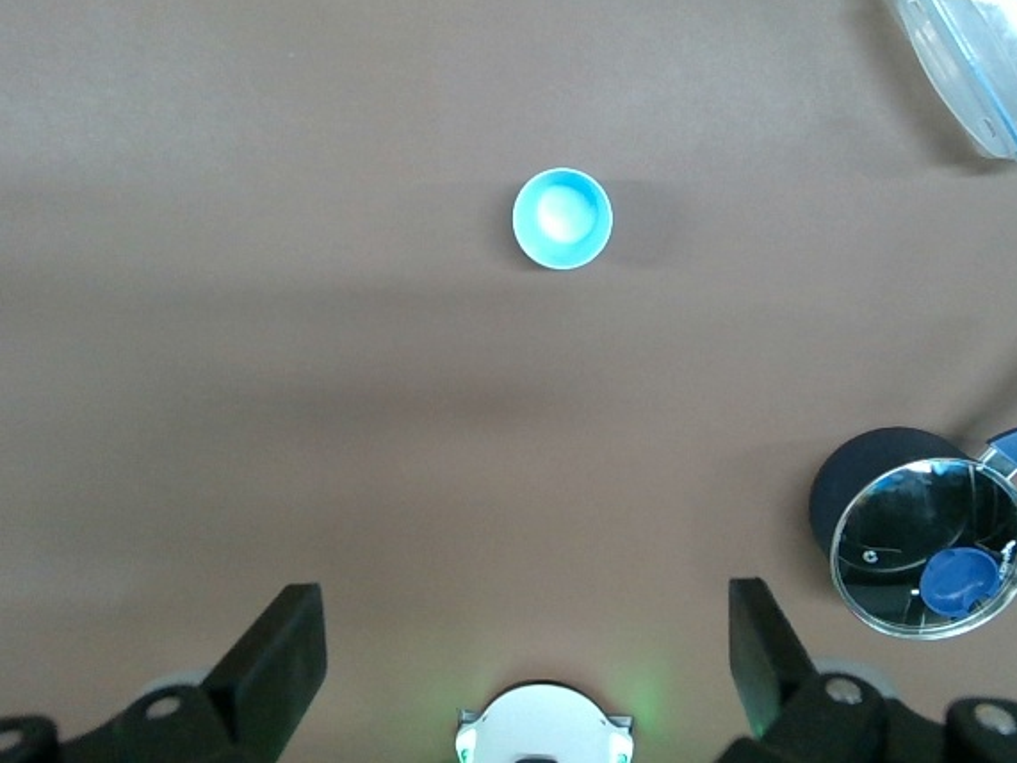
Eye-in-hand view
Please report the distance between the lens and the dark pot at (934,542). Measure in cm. 59.6 centimetres.
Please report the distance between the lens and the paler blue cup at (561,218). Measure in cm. 59.2 centimetres.
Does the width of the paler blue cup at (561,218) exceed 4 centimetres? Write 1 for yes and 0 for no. 1
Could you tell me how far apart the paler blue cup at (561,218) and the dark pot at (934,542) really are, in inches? 16.9 inches.
